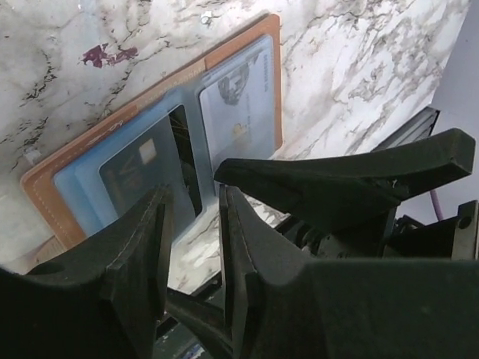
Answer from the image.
[request] What is the depth gap between the gripper fingertips and the small dark-red stain, along the approach direction only? Reply in plain English.
[reply] 1.9 inches.
